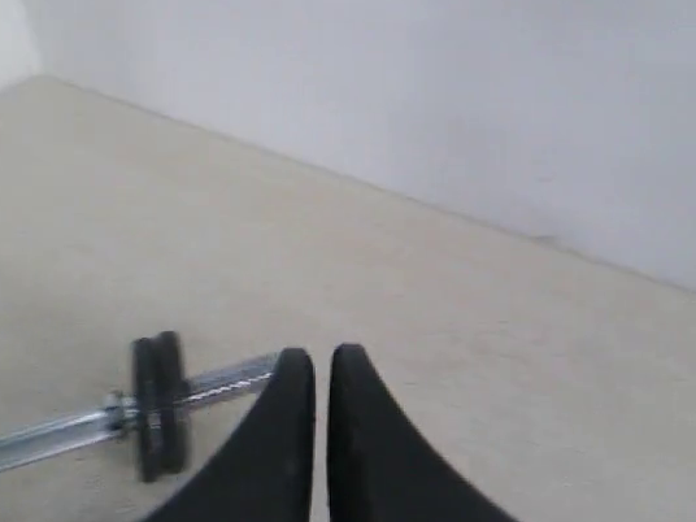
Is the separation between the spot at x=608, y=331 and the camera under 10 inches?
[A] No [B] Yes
[A] No
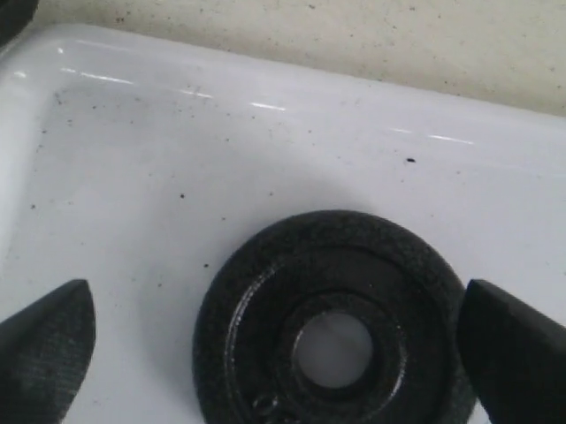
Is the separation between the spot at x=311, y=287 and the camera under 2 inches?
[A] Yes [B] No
[B] No
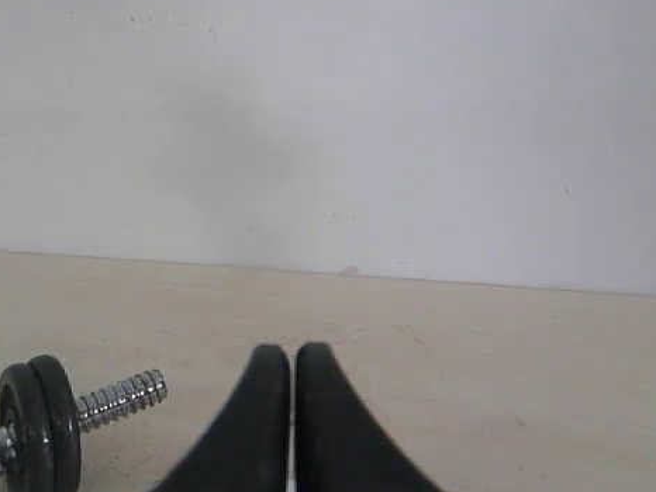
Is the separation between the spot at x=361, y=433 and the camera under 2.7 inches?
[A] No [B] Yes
[A] No
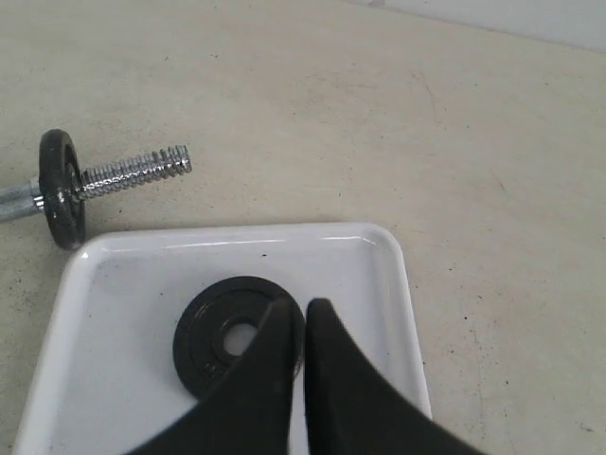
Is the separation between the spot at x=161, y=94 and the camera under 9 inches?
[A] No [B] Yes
[A] No
